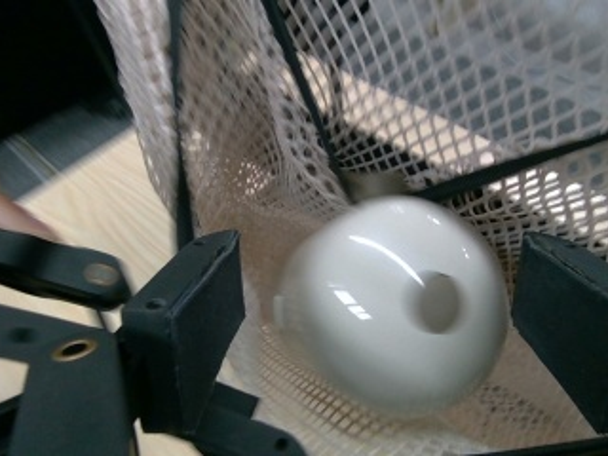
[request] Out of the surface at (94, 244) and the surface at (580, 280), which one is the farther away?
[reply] the surface at (94, 244)
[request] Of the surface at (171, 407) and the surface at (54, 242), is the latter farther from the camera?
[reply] yep
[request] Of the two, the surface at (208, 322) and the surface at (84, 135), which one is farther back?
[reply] the surface at (84, 135)
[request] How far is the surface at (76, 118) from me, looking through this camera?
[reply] approx. 122.1 cm
